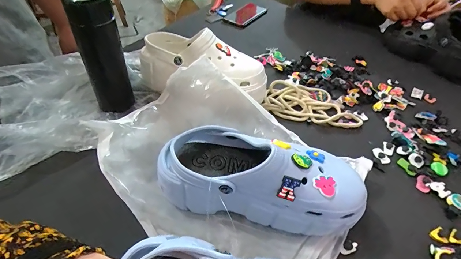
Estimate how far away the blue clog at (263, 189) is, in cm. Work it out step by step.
Opposite edges: (157, 159), (367, 201)
Physical size ≈ 26.7 cm
Size in pixels = sqrt((367 - 157)^2 + (201 - 159)^2) = 214 px
Focal length ≈ 270 px
Depth = focal length * physical size / size in pixels = 270 * 26.7 / 214 = 33.7 cm
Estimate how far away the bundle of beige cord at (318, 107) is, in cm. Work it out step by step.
Opposite edges: (264, 99), (363, 122)
Physical size ≈ 20.2 cm
Size in pixels = sqrt((363 - 264)^2 + (122 - 99)^2) = 102 px
Depth = focal length * physical size / size in pixels = 270 * 20.2 / 102 = 53.5 cm
